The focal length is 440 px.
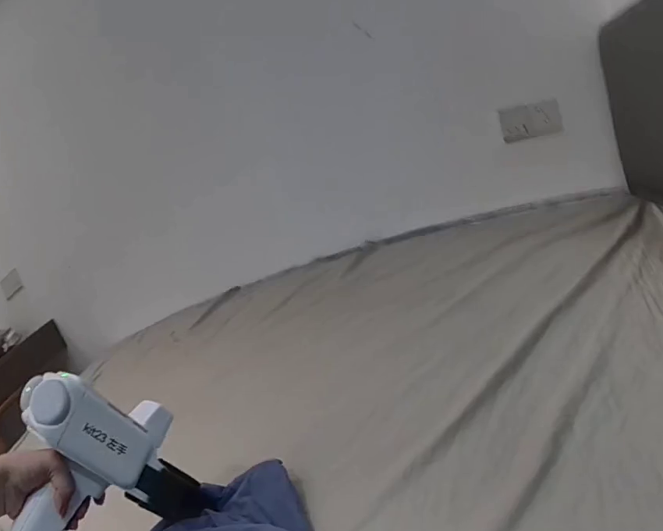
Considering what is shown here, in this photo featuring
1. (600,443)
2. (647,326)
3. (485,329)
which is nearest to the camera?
(600,443)

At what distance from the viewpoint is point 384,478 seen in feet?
1.201

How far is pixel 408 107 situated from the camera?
1.256m

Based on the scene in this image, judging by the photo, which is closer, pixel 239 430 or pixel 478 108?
pixel 239 430

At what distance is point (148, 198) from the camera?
1.532 meters

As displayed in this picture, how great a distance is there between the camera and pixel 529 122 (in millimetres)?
1176

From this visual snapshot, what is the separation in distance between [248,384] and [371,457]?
369 millimetres

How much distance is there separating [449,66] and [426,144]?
0.239 metres

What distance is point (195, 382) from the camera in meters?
0.855

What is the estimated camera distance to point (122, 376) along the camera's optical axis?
1184 mm

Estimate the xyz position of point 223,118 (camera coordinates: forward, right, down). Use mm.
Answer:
(1394, -360, -472)

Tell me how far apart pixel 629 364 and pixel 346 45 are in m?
1.190

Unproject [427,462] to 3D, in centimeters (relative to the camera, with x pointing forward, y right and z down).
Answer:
(36.0, 8.1, 17.5)

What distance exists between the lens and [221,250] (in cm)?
152.2

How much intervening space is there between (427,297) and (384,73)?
2.564 ft

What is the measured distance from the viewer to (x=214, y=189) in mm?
1467

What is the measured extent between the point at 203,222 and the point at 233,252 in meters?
0.150

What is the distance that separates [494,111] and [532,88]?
0.422ft

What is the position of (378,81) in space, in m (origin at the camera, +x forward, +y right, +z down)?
(1.255, 0.105, -0.540)

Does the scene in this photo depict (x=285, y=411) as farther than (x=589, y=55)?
No

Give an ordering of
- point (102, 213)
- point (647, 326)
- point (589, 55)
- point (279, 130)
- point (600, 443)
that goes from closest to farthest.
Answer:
point (600, 443) → point (647, 326) → point (589, 55) → point (279, 130) → point (102, 213)

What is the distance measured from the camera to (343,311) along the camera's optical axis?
87.4cm

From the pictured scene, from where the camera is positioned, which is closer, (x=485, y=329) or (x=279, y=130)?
(x=485, y=329)
